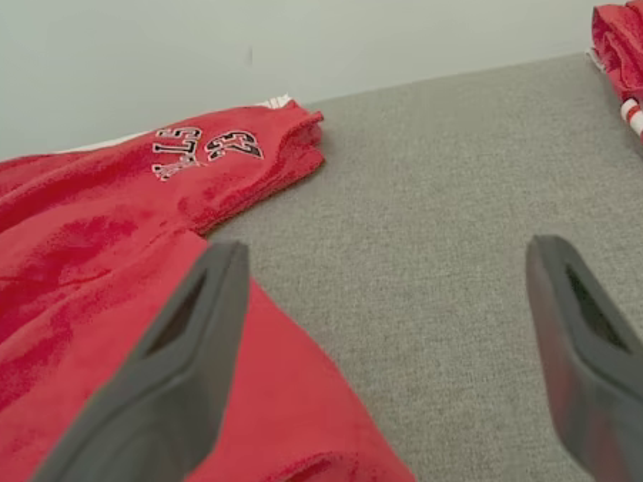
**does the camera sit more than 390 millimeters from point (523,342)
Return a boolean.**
false

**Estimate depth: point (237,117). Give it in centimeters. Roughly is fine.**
Point (237,117) appears at a camera distance of 44 centimeters.

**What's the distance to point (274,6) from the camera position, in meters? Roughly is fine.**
The distance from the camera to point (274,6) is 0.63 meters.

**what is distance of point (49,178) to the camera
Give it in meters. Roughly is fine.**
The distance between the lens and point (49,178) is 0.38 meters.

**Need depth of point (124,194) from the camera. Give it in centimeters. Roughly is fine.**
Point (124,194) has a depth from the camera of 38 centimeters.

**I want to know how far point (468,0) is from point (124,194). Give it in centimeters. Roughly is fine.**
The segment joining point (468,0) and point (124,194) has a length of 38 centimeters.

